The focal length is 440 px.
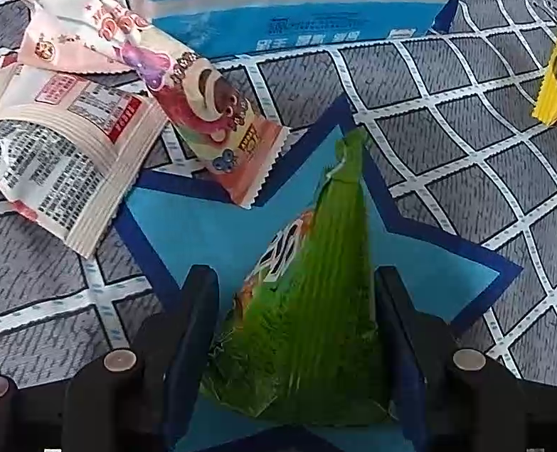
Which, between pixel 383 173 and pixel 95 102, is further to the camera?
pixel 383 173

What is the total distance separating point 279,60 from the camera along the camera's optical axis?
18.1 centimetres

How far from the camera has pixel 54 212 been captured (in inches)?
4.88

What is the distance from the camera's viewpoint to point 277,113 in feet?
0.58

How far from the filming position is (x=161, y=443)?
67 millimetres

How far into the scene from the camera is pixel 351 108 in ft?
0.62

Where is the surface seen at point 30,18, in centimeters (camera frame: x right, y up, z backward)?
(-11.7, 9.1, -16.2)

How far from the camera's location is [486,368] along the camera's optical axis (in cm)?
7.2

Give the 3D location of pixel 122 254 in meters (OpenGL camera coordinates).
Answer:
(-0.050, -0.010, -0.135)

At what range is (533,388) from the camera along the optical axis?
71 mm

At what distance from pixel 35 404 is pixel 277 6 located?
0.526ft

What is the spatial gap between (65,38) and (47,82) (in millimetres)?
22

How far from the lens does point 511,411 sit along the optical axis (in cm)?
6.2

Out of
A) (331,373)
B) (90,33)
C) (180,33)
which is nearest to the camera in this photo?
(331,373)

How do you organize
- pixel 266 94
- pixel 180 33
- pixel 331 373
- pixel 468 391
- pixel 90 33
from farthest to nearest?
pixel 266 94 → pixel 180 33 → pixel 90 33 → pixel 331 373 → pixel 468 391

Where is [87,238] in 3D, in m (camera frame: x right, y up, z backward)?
(-0.061, -0.005, -0.130)

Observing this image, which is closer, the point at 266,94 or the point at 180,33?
the point at 180,33

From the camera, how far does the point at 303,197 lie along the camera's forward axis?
0.538 ft

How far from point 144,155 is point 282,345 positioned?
92 mm

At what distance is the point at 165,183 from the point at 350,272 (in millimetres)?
87

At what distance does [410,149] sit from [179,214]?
0.10 m

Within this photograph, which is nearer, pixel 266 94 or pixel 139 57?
pixel 139 57

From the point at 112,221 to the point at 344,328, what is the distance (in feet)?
0.29
